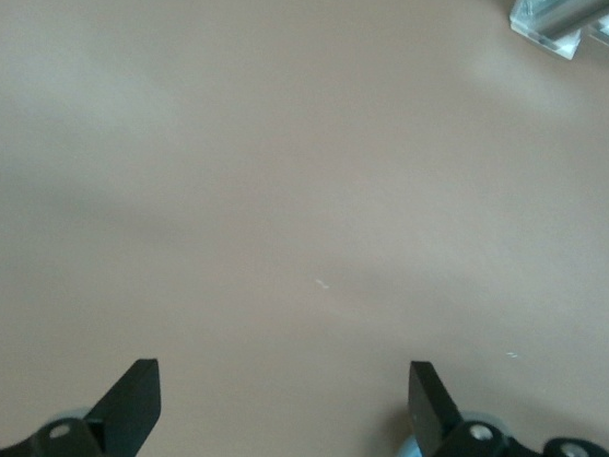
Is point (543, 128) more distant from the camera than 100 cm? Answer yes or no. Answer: no
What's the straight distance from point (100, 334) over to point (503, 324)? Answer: 43.3 cm
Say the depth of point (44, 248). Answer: 42.1 cm
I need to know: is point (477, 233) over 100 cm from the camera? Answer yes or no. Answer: no
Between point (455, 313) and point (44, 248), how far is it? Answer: 43.3 cm
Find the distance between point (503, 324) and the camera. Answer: 47.0 cm
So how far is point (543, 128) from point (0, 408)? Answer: 63.8 cm
